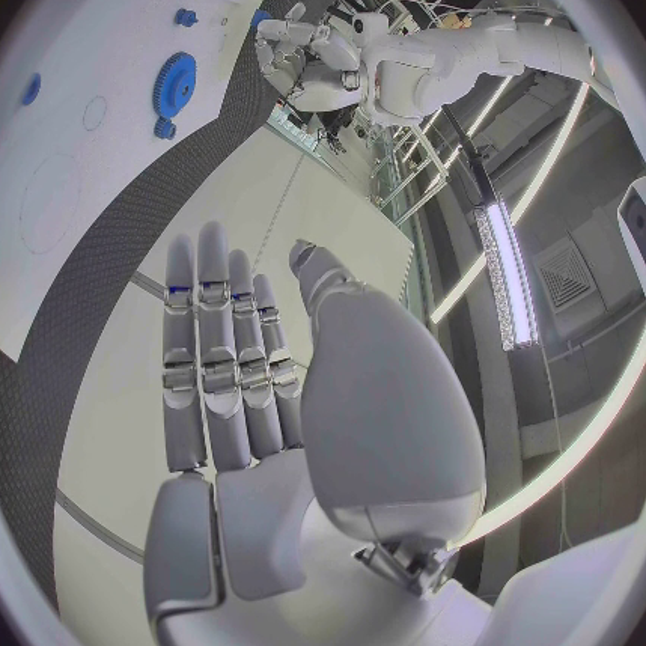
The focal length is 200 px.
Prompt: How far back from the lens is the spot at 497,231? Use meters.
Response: Somewhere near 0.46 meters.

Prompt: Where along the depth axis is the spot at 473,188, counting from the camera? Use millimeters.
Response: 2157 millimeters, roughly.

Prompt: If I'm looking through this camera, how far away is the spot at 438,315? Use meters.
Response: About 1.64 meters.

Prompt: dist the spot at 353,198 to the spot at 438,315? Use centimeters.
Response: Somewhere around 111 centimeters.

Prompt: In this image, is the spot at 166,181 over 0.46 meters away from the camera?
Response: No

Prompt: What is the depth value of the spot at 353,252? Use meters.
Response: It's roughly 1.25 meters from the lens.

